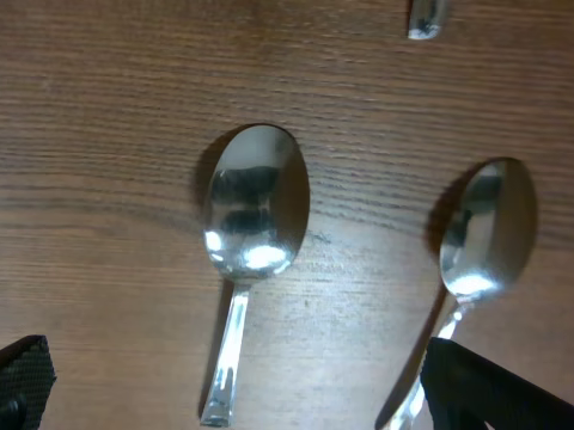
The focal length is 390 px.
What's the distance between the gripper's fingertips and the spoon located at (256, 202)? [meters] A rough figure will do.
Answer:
0.08 m
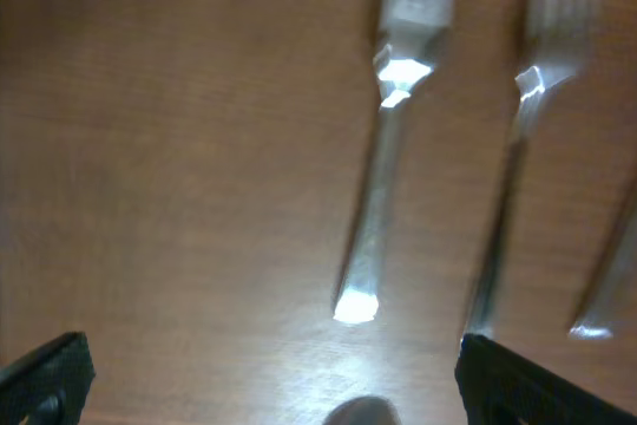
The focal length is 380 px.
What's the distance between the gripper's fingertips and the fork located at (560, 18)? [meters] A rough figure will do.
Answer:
0.21 m
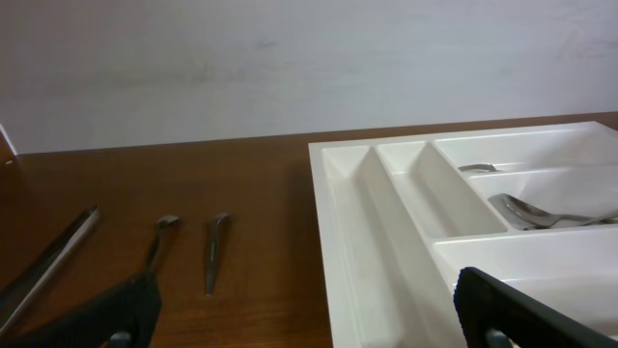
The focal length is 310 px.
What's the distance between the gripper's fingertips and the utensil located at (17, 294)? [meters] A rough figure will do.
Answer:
0.37 m
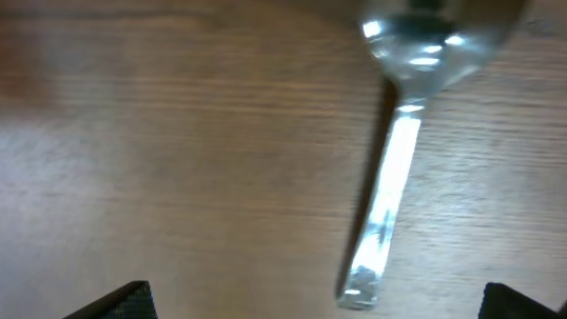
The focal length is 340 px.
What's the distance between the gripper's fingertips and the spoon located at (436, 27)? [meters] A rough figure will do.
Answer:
0.08 m
